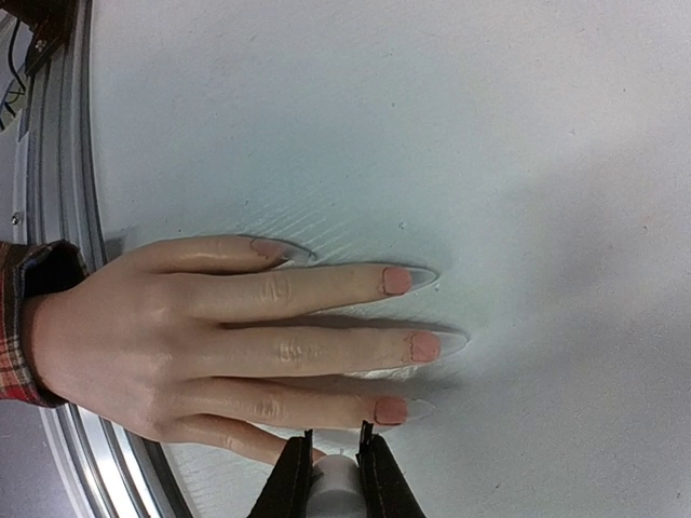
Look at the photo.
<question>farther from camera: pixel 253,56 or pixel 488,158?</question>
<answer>Pixel 253,56.</answer>
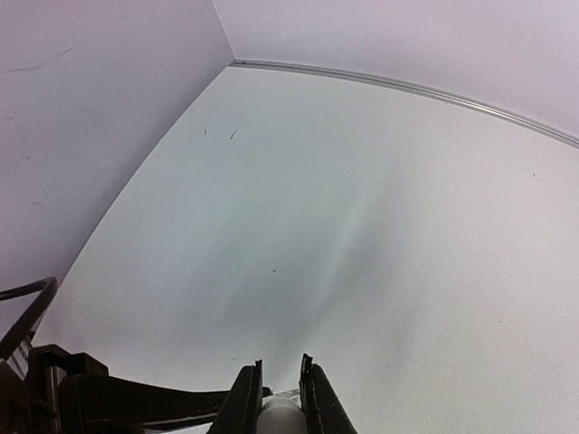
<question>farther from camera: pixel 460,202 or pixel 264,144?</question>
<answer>Pixel 264,144.</answer>
